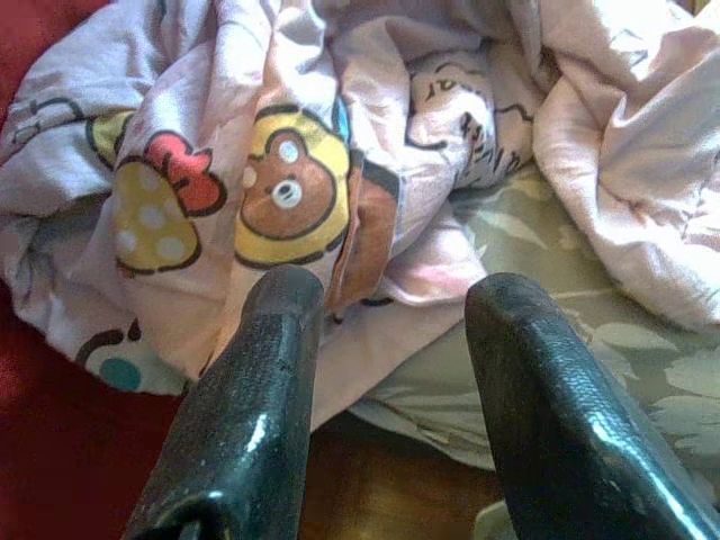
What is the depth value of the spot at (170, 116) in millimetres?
243
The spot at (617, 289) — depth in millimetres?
238
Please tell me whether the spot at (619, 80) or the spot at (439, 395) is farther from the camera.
spot at (439, 395)
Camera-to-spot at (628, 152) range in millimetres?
235
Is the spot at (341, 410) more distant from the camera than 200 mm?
yes
